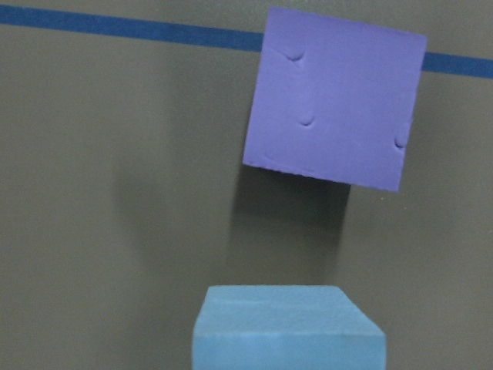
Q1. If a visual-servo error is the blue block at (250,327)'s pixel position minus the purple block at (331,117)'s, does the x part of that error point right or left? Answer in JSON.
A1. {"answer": "left"}

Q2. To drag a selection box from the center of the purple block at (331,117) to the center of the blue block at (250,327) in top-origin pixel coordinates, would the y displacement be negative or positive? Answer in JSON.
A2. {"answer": "positive"}

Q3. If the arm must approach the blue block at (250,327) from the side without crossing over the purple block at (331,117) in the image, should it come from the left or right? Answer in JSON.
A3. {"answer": "left"}

